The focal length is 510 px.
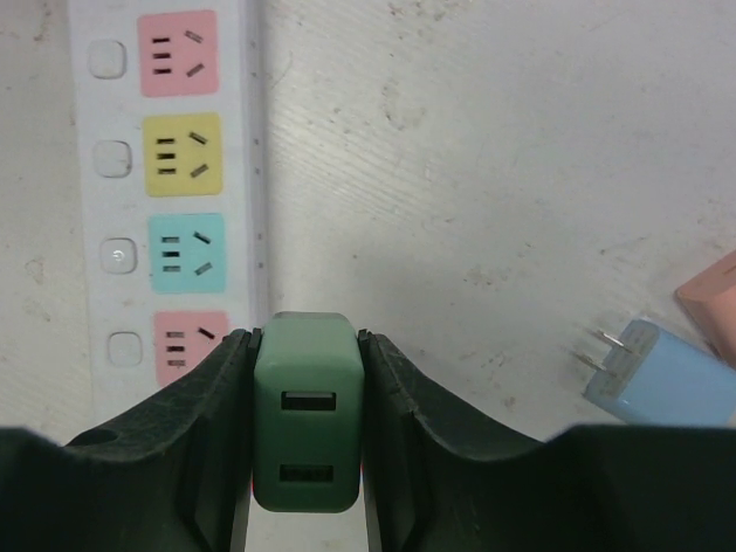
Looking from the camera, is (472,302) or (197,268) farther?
(472,302)

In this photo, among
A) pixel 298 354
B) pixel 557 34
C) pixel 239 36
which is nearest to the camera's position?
pixel 298 354

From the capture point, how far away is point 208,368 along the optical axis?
106 mm

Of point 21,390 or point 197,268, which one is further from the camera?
point 21,390

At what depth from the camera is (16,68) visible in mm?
234

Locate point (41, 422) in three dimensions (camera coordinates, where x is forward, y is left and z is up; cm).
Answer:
(25.1, 17.2, -7.8)

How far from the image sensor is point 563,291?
24.6 centimetres

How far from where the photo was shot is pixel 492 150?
0.240 m

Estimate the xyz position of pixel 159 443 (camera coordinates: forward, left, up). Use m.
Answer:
(0.063, 0.027, -0.022)

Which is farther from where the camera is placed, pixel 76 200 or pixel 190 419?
pixel 76 200

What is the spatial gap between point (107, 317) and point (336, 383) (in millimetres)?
147

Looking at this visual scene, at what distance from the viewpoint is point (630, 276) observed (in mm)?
245

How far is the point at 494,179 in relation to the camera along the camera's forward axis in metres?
0.241

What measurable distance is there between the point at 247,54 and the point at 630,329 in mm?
209

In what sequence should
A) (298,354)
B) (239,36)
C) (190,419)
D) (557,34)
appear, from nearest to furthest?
(190,419)
(298,354)
(239,36)
(557,34)

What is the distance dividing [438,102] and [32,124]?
199 mm

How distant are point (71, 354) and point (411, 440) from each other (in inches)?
9.23

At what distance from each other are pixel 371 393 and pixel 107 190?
0.162 m

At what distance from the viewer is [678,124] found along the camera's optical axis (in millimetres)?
239

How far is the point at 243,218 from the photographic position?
0.212m

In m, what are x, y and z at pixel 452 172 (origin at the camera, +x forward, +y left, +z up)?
(0.241, -0.038, 0.048)

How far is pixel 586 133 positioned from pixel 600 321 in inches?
3.40

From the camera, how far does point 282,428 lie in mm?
121
